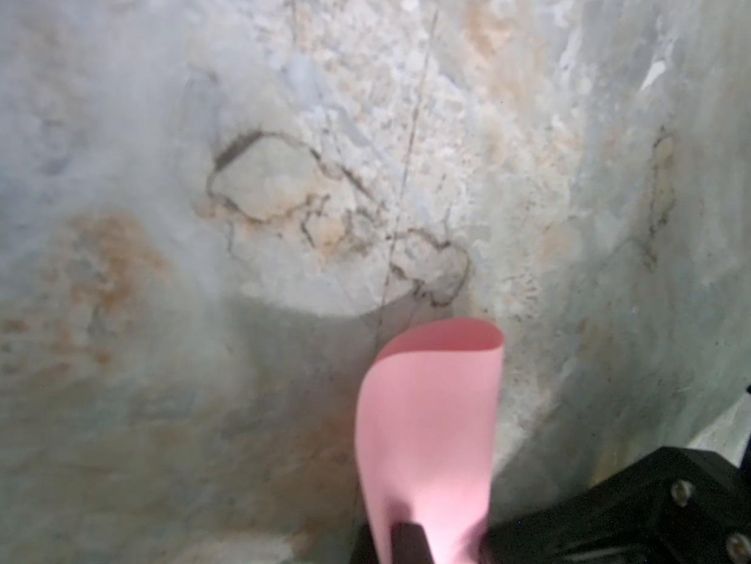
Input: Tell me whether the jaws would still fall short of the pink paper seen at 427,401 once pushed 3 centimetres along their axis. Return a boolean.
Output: false
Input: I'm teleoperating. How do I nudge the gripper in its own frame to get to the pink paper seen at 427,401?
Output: 0.9 centimetres right, then 2.8 centimetres up, then 1.4 centimetres forward
